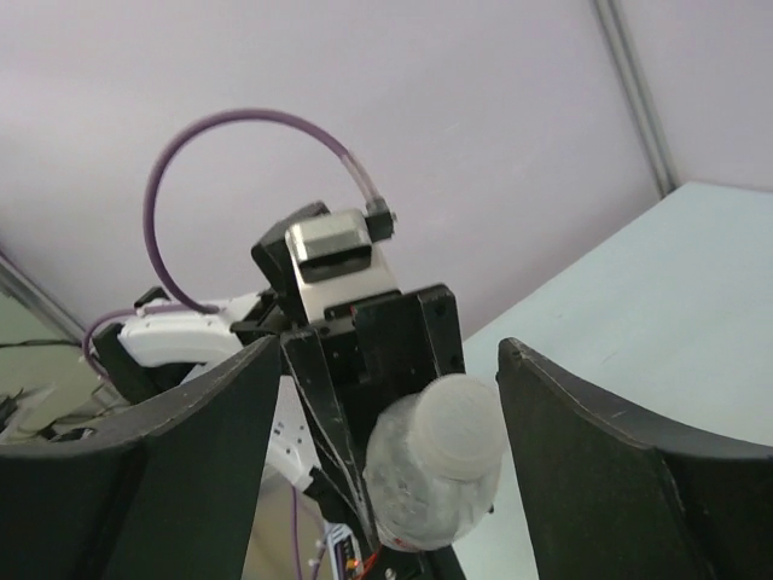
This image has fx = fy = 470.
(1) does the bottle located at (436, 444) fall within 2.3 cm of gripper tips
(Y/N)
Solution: N
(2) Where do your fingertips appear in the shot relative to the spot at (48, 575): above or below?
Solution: above
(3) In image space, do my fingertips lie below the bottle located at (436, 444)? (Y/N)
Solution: N
